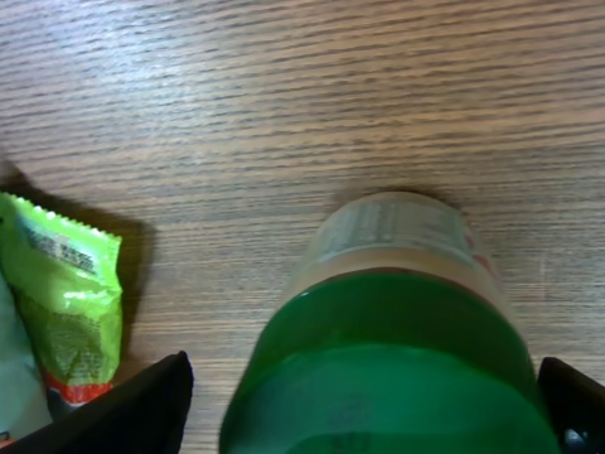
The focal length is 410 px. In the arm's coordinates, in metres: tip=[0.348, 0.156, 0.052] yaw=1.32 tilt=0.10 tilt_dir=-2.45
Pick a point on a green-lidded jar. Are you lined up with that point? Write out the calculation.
Green-lidded jar: at (390, 372)
Where the gripper would land: (377, 258)
Offset right in the picture ~ 0.006 m
Offset up in the picture ~ 0.021 m, after correcting for the viewing angle (in raw pixels, the point is below the landing spot)
Picture right, in the arm's axes = (cos(yaw), sin(yaw)) = (cos(1.32), sin(1.32)) = (0.248, 0.969)
Picture up, in the arm's axes = (-sin(yaw), cos(yaw)) = (-0.969, 0.248)
Move = offset right * picture right + offset up * picture up = 0.006 * (0.248, 0.969) + 0.021 * (-0.969, 0.248) = (-0.019, 0.011) m
New position = tip + move = (0.348, 0.156) + (-0.019, 0.011) = (0.329, 0.167) m
Length of the move = sqrt((-0.019)**2 + 0.011**2) = 0.022 m
Lined up (within 0.02 m)? 0.022 >= 0.02, so no
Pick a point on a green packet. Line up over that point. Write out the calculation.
Green packet: at (57, 254)
Where the gripper would land: (377, 258)
Offset right in the picture ~ -0.124 m
Offset up in the picture ~ -0.001 m
Picture right, in the arm's axes = (cos(yaw), sin(yaw)) = (cos(1.32), sin(1.32)) = (0.248, 0.969)
Picture up, in the arm's axes = (-sin(yaw), cos(yaw)) = (-0.969, 0.248)
Move = offset right * picture right + offset up * picture up = -0.124 * (0.248, 0.969) + (-0.001) * (-0.969, 0.248) = (-0.030, -0.120) m
New position = tip + move = (0.348, 0.156) + (-0.030, -0.120) = (0.318, 0.036) m
Length of the move = sqrt((-0.030)**2 + (-0.120)**2) = 0.124 m
Lined up already (within 0.02 m)? 0.124 >= 0.02, so no
